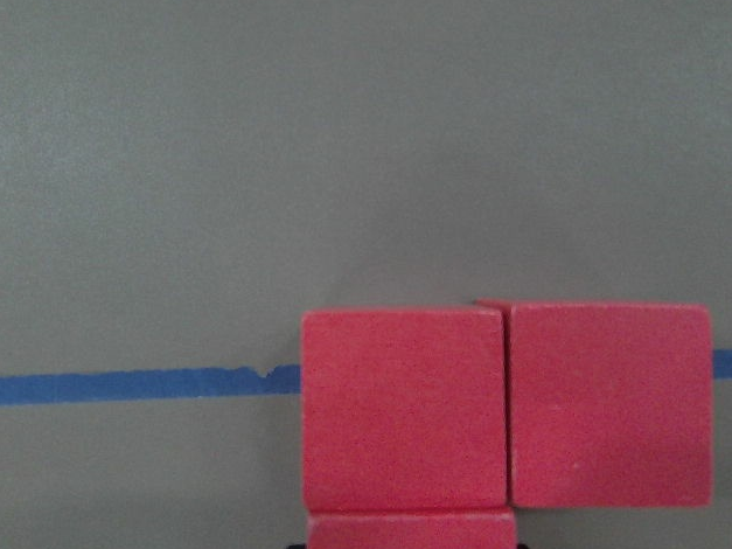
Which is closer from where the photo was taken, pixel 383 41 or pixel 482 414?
pixel 482 414

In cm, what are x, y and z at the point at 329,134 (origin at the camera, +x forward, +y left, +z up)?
(18.8, 1.2, 4.8)

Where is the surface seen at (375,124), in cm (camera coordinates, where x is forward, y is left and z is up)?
(18.8, -0.3, 5.2)

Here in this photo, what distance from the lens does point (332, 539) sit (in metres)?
0.13

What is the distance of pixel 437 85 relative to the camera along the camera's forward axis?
0.19m

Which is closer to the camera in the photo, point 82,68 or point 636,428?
point 636,428

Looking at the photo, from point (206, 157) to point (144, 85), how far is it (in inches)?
1.30

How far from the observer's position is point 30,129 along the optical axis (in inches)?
7.39

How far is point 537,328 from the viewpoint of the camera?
136 mm

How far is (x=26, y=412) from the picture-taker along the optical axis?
185 millimetres

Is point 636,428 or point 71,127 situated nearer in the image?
point 636,428

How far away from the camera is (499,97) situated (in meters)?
0.19

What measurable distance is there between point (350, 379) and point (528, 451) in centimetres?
4.8

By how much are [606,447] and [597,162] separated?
3.91 inches

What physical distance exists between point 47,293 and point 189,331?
0.166ft

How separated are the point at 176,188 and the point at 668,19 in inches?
7.13

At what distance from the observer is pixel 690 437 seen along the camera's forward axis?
135mm

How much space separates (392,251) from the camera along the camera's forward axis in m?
0.19

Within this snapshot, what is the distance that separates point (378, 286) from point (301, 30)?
3.65 inches

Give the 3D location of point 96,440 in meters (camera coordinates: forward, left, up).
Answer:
(0.185, 0.092, -0.057)

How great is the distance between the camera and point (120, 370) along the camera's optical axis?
18.5cm
